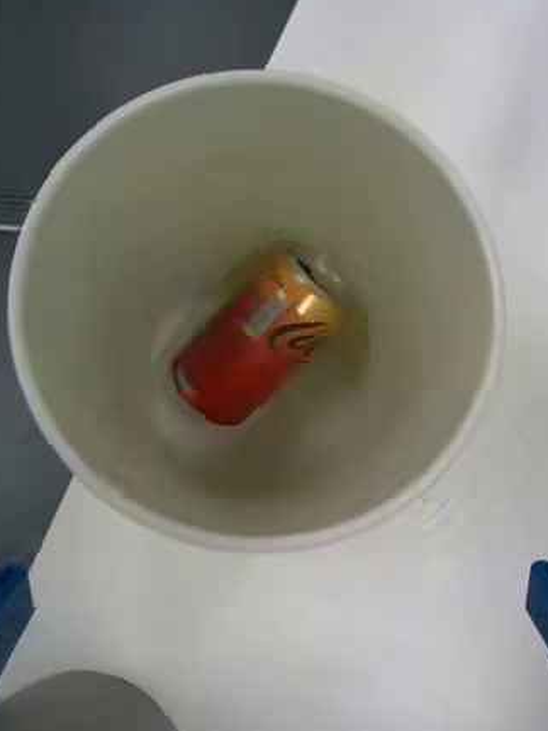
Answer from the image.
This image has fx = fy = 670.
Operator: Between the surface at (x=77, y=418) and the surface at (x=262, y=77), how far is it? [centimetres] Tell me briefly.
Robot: My estimate is 17.4 cm.
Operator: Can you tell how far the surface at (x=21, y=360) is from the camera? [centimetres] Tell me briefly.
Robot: Somewhere near 26.4 cm.
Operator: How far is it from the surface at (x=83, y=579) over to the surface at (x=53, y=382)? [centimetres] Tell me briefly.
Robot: 24.4 cm
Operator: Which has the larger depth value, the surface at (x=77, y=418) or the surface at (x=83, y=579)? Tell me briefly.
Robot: My answer is the surface at (x=83, y=579).
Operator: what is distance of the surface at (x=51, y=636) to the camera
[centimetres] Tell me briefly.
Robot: The camera is 46.7 cm from the surface at (x=51, y=636).
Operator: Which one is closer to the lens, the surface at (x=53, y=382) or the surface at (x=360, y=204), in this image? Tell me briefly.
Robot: The surface at (x=53, y=382) is nearer.
